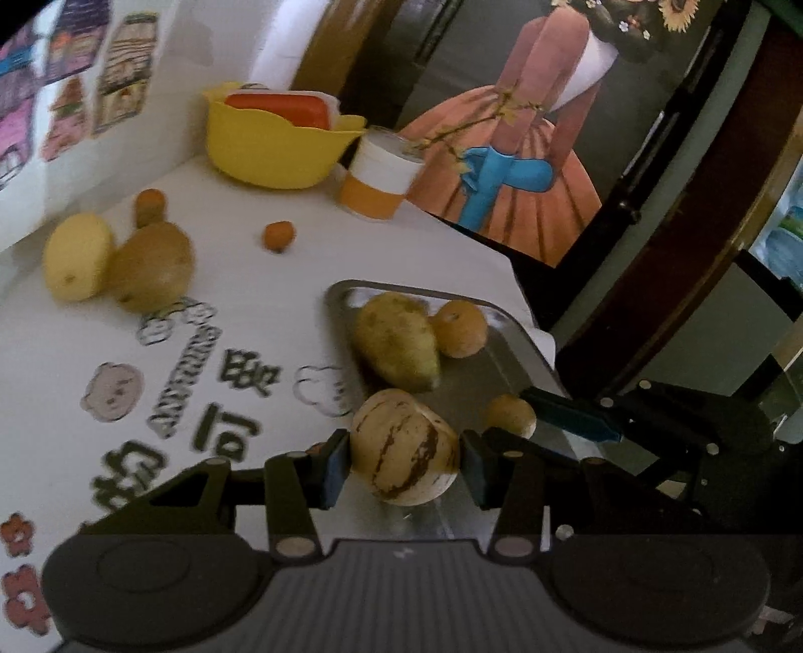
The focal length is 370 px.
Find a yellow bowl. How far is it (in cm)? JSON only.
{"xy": [255, 146], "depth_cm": 32.0}
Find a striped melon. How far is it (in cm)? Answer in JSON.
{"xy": [405, 452], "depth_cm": 12.6}
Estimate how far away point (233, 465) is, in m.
0.166
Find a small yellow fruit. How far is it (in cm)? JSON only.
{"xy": [511, 413], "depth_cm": 18.4}
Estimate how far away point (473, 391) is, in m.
0.289
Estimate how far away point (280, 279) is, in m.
0.289
